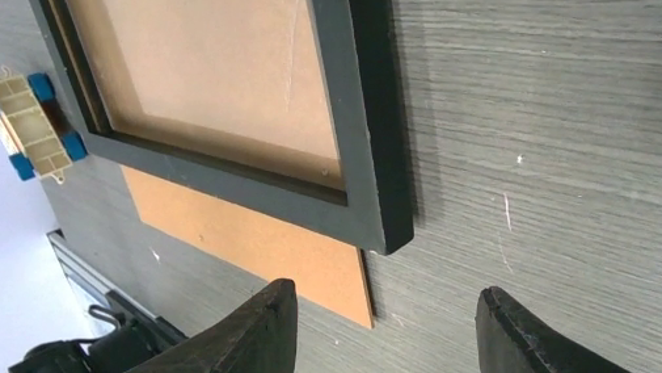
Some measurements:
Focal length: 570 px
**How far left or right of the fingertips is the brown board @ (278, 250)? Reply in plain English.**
Something like 73 millimeters to the left.

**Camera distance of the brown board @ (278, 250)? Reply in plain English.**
Its depth is about 369 millimeters.

